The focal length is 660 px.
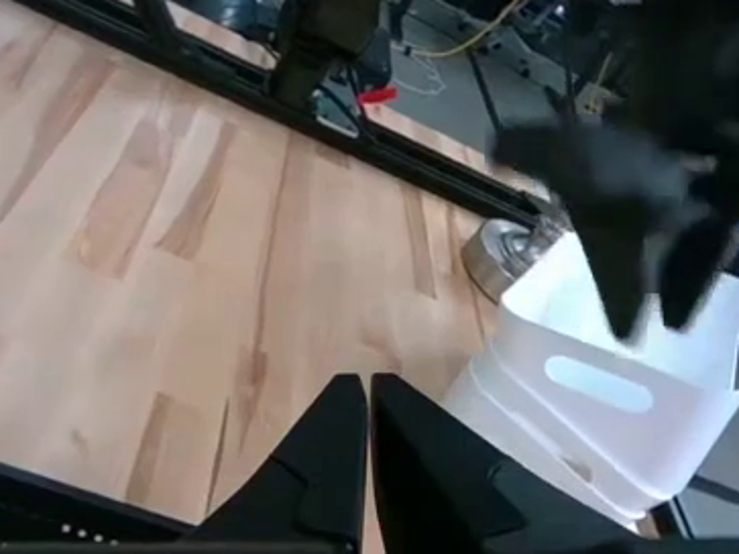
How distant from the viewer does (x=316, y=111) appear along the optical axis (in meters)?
0.737

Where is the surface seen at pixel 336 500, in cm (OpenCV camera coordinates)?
(-0.3, 2.2, 6.5)

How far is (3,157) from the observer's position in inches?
18.43

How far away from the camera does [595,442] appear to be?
0.384m

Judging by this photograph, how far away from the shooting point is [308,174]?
0.671 meters

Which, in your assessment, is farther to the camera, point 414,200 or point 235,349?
point 414,200

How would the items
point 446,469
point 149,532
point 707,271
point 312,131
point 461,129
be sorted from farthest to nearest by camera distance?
point 461,129, point 312,131, point 707,271, point 149,532, point 446,469

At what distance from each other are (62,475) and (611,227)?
0.287m

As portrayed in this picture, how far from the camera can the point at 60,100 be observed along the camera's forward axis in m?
0.554

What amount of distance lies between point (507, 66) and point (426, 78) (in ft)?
3.471

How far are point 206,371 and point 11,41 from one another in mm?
386

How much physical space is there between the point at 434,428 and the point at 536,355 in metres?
0.314

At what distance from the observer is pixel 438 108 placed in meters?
3.322

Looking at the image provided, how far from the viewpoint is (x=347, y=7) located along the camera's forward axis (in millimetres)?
622

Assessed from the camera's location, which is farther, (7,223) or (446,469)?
(7,223)

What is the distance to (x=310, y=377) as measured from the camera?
464 millimetres

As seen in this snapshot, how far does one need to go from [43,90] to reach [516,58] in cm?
422.2

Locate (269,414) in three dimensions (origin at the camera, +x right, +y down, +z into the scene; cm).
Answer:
(-6.5, 8.8, 42.1)

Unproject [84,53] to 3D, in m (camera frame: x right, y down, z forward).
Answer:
(-0.277, -0.216, 0.629)

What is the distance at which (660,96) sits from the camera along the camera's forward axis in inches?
10.81

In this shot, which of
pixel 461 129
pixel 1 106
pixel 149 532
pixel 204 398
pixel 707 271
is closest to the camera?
pixel 149 532

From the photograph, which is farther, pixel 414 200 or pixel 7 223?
pixel 414 200

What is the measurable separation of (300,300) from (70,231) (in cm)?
17.6
